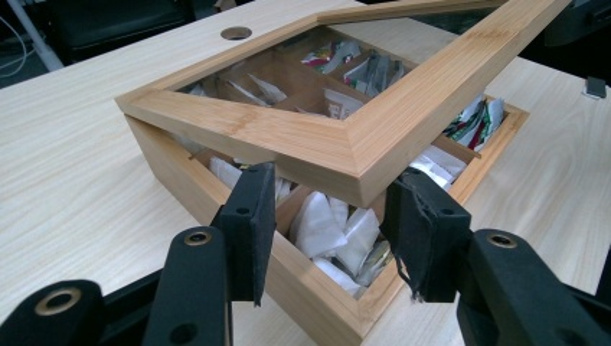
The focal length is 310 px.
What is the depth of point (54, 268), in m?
0.23
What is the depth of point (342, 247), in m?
0.19
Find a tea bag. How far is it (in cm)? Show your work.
Position in the image: (317, 234)
Edge pixels: (302, 207), (326, 255)
Span in the image = √((326 − 302)² + (255 − 207)²) = 54 px
True span ≈ 3.4 cm
Distance = focal length × true span ÷ span in the image = 310 × 3.4 ÷ 54 = 19.5 cm
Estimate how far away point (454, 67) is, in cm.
12.5
